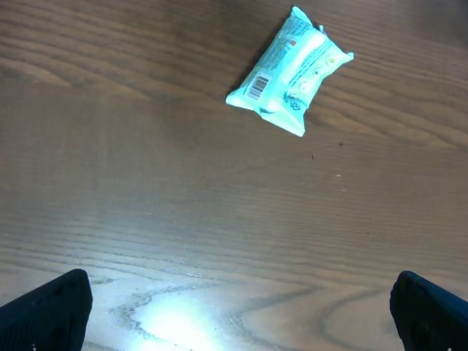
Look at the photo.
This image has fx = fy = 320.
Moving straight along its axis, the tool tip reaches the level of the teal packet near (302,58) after 268 mm.
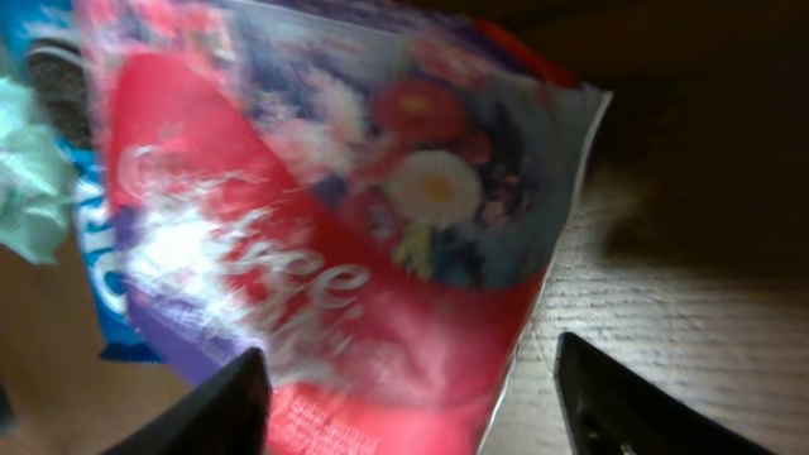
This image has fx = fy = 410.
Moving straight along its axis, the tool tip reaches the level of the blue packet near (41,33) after 100 mm.
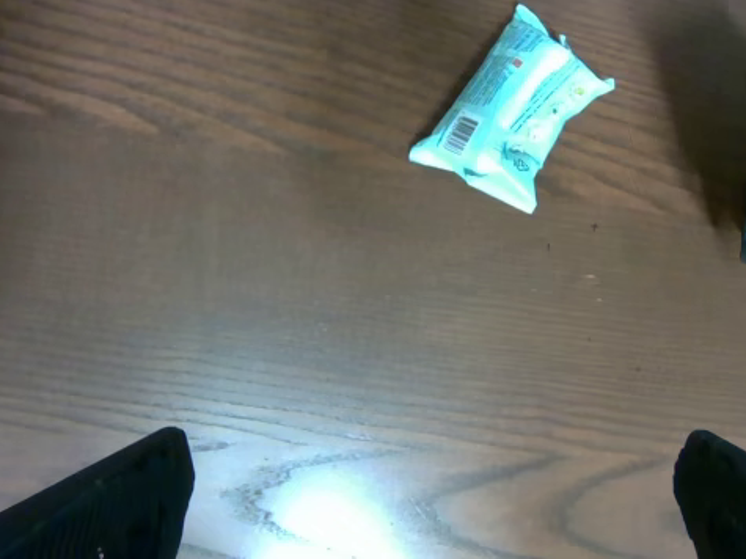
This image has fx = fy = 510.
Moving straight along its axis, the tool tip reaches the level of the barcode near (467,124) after 247 mm.
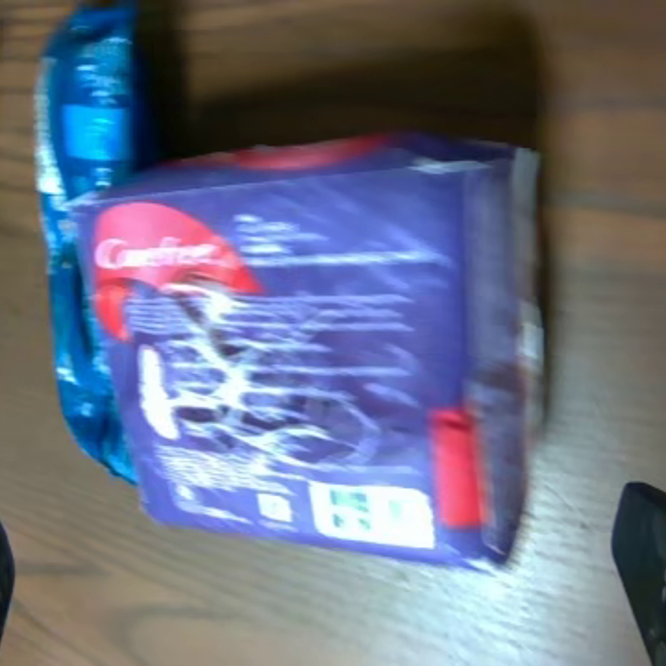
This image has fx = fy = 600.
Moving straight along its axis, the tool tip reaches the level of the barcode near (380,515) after 63 mm.
